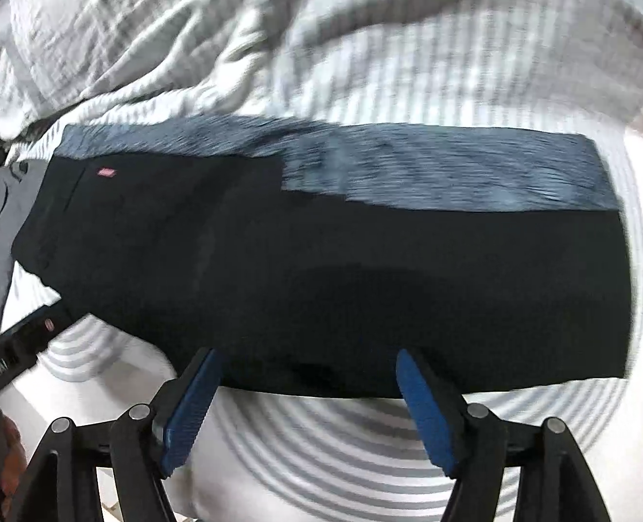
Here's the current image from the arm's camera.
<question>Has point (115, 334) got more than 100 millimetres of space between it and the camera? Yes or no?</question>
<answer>Yes.</answer>
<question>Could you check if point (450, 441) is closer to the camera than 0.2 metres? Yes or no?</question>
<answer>Yes.</answer>
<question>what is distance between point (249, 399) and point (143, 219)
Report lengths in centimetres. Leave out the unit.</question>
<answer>16.7</answer>
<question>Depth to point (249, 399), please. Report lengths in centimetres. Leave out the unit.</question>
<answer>19.2</answer>
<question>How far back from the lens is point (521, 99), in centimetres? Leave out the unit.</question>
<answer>18.5</answer>
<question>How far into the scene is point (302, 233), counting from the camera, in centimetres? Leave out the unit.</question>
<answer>19.1</answer>
